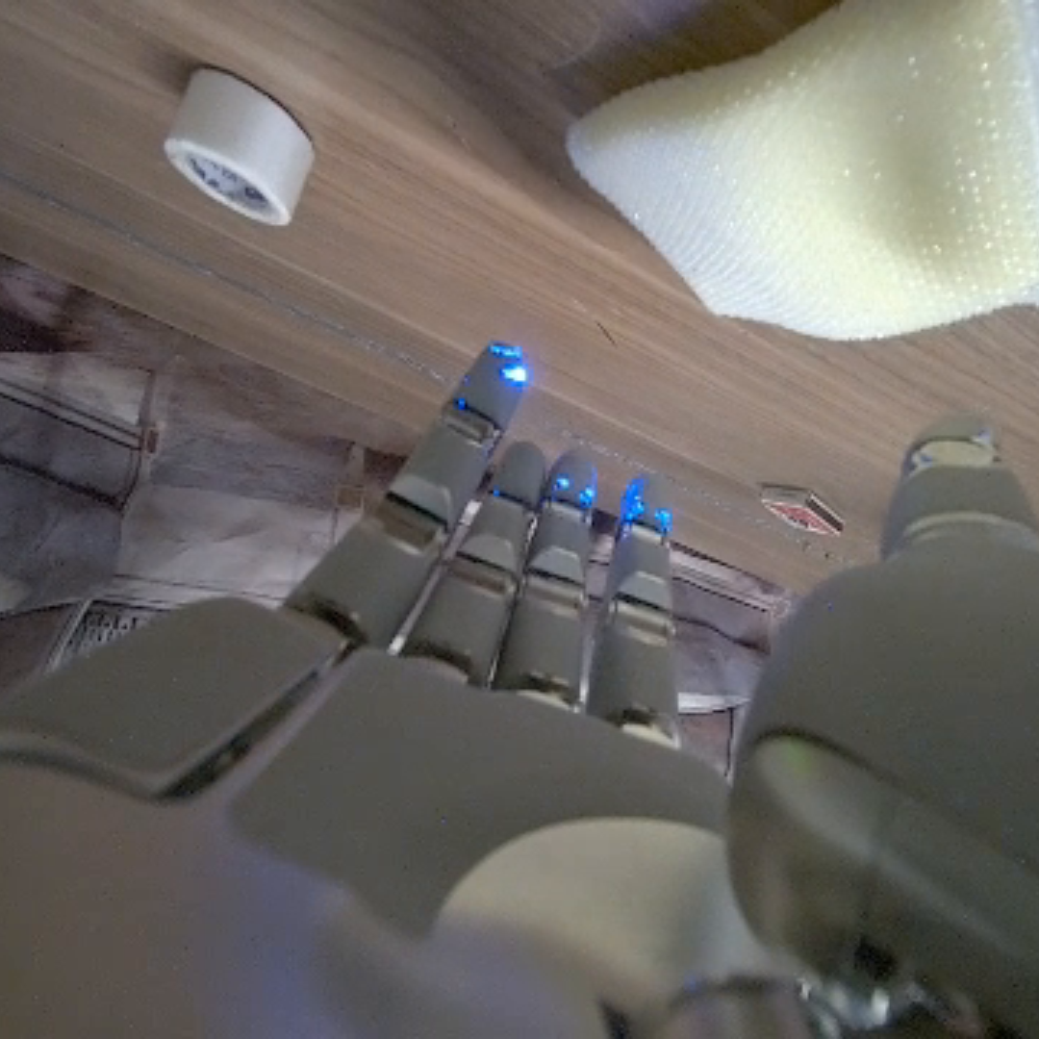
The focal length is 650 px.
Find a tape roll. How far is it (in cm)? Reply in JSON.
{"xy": [235, 145], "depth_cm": 20.9}
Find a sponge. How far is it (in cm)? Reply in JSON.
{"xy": [838, 171], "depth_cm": 13.2}
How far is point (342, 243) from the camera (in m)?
0.301
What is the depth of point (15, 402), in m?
0.591
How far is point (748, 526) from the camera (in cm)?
57.1
